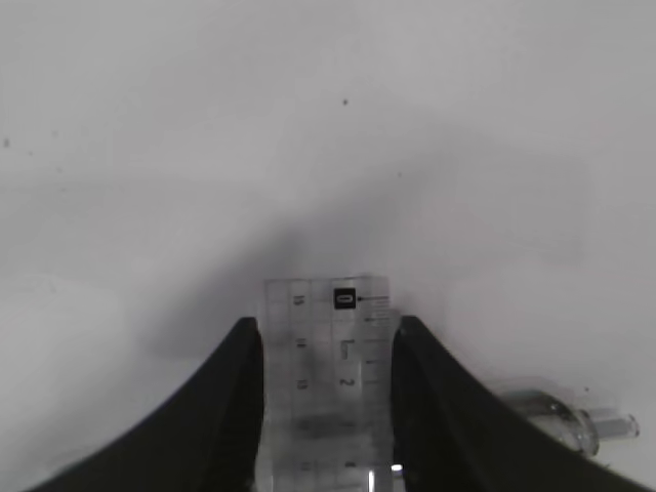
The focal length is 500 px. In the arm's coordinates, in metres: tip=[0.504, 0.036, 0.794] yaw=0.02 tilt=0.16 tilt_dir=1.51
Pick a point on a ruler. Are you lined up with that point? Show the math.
Ruler: at (329, 379)
Spot straight below the gripper: (325, 329)
Error right in the picture ~ 0.001 m
Error up in the picture ~ -0.013 m
Picture right, in the arm's axes = (cos(yaw), sin(yaw)) = (cos(0.02), sin(0.02)) = (1.000, 0.020)
Picture up, in the arm's axes = (-sin(yaw), cos(yaw)) = (-0.020, 1.000)
Move = error right * picture right + error up * picture up = 0.001 * (1.000, 0.020) + (-0.013) * (-0.020, 1.000) = (0.001, -0.013) m
Goal = tip + move = (0.504, 0.036) + (0.001, -0.013) = (0.505, 0.023) m
Distance to move = sqrt(0.001**2 + (-0.013)**2) = 0.013 m
Lined up (within 0.02 m)? 0.013 < 0.02, so yes
